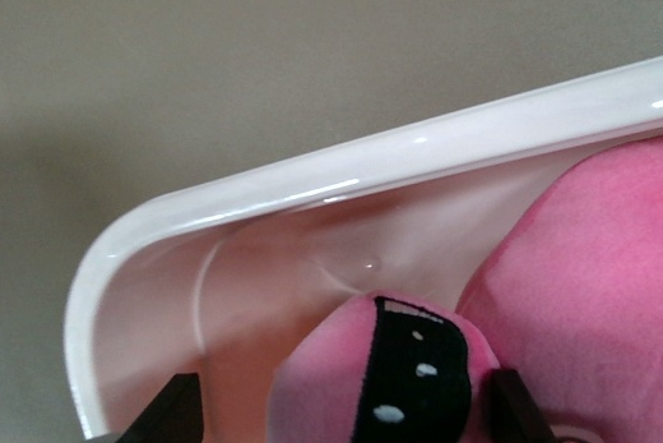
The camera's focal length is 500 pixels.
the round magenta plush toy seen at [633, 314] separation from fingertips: 9.2 cm
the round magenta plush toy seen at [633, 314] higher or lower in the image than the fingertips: higher
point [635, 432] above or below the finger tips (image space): below
